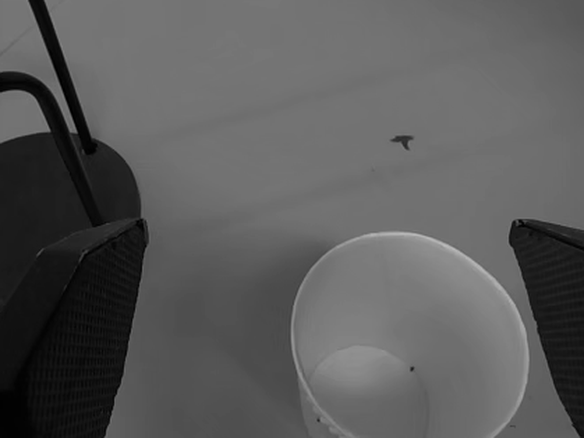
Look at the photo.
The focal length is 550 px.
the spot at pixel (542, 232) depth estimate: 10 centimetres.
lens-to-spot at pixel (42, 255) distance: 8 centimetres.
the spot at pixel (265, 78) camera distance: 36 centimetres.
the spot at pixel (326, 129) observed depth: 33 centimetres.
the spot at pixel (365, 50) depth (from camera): 37 centimetres.
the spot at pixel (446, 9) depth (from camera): 40 centimetres.
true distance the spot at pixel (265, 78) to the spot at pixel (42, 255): 30 centimetres.
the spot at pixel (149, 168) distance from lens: 31 centimetres.
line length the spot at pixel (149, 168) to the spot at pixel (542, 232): 25 centimetres.
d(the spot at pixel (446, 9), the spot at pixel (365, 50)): 8 centimetres.
